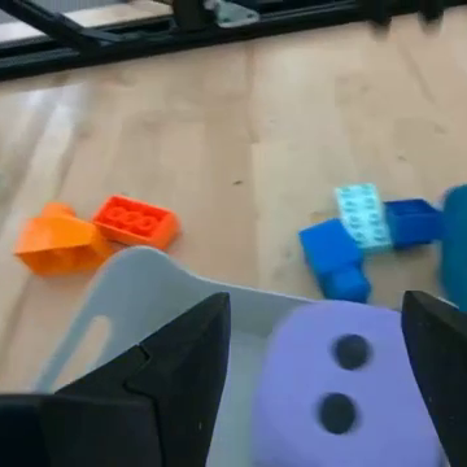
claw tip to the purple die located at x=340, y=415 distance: 8.2 centimetres
